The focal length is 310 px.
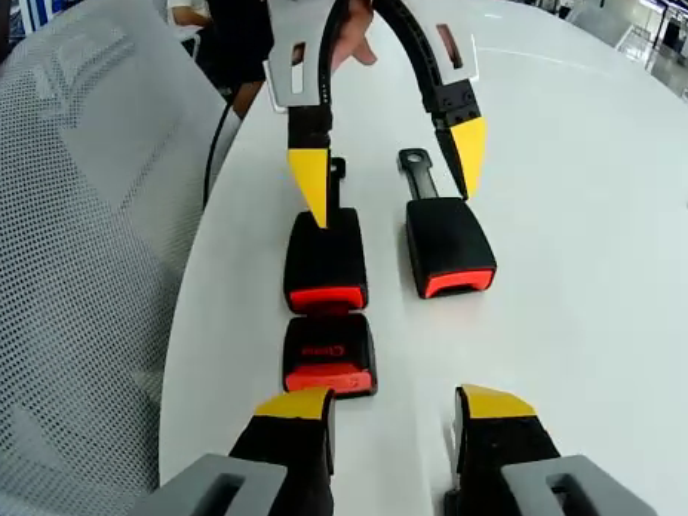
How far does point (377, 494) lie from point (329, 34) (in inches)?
9.34

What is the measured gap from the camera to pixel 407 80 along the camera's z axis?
1.295 feet

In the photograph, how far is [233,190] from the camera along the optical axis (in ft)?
0.915

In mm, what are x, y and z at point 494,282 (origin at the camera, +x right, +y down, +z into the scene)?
(105, 17, 202)

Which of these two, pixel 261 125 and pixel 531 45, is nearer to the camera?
pixel 261 125

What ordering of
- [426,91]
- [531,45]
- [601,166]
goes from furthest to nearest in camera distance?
[531,45], [601,166], [426,91]

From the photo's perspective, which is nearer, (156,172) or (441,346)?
(441,346)

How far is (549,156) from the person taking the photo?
0.910 ft

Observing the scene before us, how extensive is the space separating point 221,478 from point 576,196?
0.339 metres

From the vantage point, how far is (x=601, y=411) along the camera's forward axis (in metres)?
0.135

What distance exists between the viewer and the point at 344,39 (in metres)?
0.146

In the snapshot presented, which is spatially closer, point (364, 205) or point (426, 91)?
point (426, 91)

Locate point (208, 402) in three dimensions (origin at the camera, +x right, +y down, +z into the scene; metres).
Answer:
(-0.087, 0.089, 0.168)

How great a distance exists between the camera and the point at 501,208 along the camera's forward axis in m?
0.242

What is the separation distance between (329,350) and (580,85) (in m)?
0.593

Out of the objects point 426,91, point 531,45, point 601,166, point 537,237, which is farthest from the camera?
point 531,45

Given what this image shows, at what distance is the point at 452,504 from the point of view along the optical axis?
0.396 feet

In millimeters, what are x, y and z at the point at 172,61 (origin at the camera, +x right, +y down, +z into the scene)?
(-190, -205, 249)

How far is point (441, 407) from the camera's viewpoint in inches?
6.22

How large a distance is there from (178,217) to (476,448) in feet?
0.928

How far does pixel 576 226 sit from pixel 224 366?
304 mm

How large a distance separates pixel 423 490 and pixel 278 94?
21.9cm

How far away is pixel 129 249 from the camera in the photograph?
0.210 m
